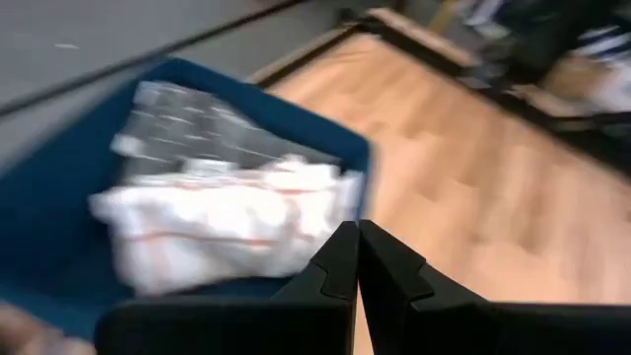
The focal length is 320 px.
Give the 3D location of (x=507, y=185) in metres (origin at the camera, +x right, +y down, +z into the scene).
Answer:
(0.342, 0.007, 0.573)

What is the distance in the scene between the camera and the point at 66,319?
20.7 cm

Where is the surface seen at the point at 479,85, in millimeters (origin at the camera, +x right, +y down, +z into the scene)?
(382, -228, 751)

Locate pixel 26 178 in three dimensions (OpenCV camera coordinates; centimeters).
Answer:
(-24.6, -0.2, 26.5)

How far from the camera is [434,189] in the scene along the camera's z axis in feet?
1.727

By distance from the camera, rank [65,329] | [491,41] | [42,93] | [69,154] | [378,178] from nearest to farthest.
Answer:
[65,329], [69,154], [378,178], [491,41], [42,93]

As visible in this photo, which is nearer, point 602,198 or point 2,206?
point 2,206

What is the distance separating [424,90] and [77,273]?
68.1 centimetres

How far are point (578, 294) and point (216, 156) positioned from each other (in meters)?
0.543

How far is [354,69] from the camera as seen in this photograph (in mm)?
689

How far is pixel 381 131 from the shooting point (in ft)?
1.917

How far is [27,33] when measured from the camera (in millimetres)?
1482

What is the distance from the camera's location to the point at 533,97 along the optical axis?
0.754m

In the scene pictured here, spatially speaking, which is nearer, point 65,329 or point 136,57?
point 65,329

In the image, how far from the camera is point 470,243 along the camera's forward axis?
478mm

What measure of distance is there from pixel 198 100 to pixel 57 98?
4.465 ft

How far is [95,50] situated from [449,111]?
1.664m

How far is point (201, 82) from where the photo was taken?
15.00 inches

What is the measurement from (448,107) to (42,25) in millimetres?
1931

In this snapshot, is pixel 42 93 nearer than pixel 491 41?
No

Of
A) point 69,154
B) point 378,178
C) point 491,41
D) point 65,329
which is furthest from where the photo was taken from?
point 491,41

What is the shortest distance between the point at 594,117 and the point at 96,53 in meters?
1.921

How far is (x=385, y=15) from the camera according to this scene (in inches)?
34.29
